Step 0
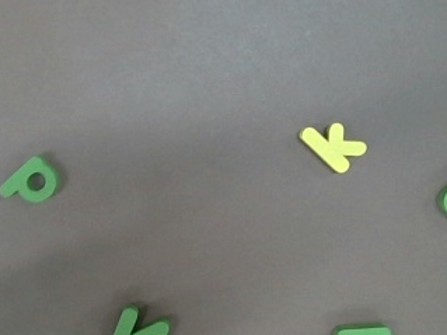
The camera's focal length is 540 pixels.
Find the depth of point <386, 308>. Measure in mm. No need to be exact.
Approximately 339 mm

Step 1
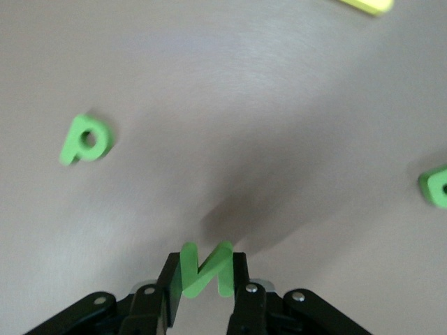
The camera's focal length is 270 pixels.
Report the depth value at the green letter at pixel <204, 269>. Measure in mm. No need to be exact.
Approximately 142 mm

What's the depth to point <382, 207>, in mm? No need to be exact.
Approximately 159 mm

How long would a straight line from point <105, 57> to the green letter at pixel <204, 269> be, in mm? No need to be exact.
Approximately 130 mm

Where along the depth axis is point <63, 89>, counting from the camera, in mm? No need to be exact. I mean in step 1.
Approximately 157 mm

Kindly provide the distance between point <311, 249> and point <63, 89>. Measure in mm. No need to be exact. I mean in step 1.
Approximately 177 mm

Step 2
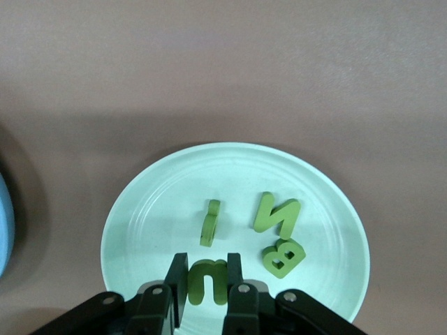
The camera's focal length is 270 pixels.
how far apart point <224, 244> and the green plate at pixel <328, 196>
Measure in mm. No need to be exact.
Approximately 90 mm

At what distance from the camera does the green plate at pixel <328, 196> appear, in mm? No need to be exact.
Approximately 192 mm

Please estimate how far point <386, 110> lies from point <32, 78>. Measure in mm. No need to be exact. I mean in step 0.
Approximately 205 mm

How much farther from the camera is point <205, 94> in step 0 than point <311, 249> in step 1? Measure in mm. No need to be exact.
149 mm

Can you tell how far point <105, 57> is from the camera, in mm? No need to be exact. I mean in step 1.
Approximately 151 mm

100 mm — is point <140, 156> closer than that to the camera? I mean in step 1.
No

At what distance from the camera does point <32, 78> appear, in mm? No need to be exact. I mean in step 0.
Approximately 305 mm

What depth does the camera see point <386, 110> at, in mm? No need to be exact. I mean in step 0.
Approximately 326 mm

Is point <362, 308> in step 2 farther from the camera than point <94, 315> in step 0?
No

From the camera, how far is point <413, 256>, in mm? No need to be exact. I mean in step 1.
Approximately 164 mm

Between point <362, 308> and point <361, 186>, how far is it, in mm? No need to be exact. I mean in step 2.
Approximately 113 mm

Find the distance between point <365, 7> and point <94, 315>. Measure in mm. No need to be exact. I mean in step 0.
Approximately 240 mm

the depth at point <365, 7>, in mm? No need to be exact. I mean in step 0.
Approximately 319 mm

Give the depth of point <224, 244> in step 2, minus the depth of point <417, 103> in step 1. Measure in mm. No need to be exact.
75 mm

